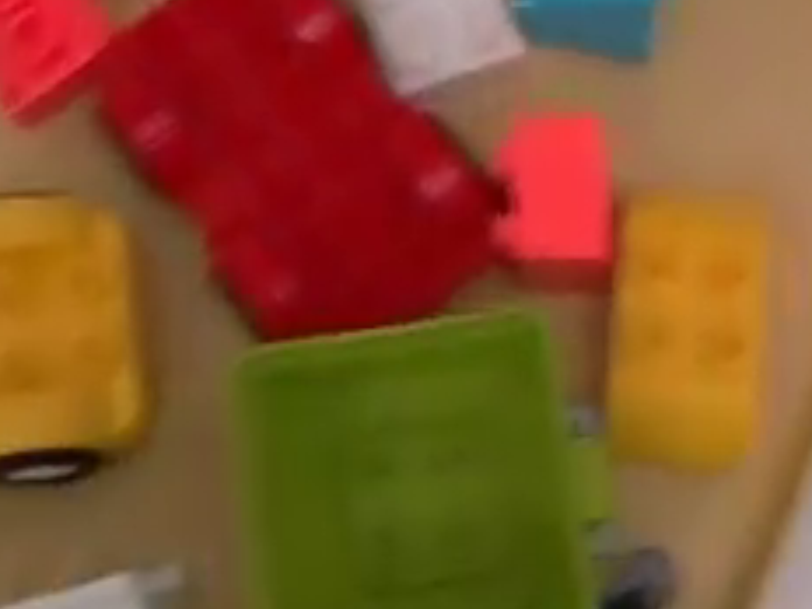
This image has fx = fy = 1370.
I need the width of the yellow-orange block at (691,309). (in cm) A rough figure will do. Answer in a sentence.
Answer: To fit around the yellow-orange block at (691,309), the fingers should spread 3 centimetres.
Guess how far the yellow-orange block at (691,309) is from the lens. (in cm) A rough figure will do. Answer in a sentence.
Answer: The depth of the yellow-orange block at (691,309) is 30 centimetres.
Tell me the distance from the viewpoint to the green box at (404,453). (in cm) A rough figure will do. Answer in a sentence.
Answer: From where the picture was taken, the green box at (404,453) is about 28 centimetres away.
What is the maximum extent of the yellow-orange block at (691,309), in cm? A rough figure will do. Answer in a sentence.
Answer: The real-world length of the yellow-orange block at (691,309) comes to approximately 6 centimetres.
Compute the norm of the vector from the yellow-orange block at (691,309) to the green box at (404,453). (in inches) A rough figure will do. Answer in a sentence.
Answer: Going straight from the yellow-orange block at (691,309) to the green box at (404,453) covers 3 inches.
